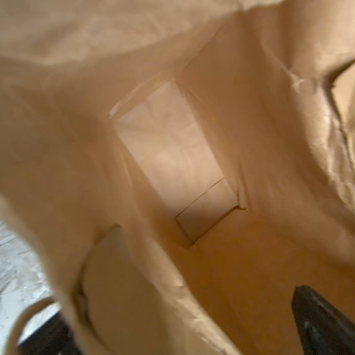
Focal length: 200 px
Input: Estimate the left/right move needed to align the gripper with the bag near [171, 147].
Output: Left 3.6 centimeters
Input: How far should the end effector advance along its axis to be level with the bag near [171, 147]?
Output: Approximately 21.3 centimeters
